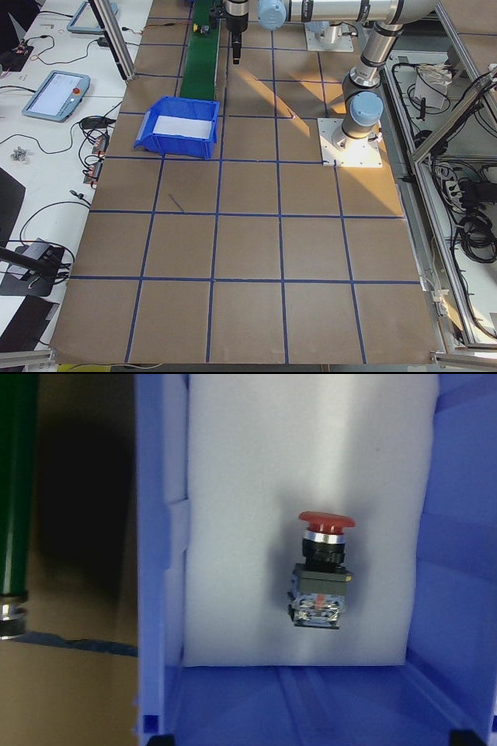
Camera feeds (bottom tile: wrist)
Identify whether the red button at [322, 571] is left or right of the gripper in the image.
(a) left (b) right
b

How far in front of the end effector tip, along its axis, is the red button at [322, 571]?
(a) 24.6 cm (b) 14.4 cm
b

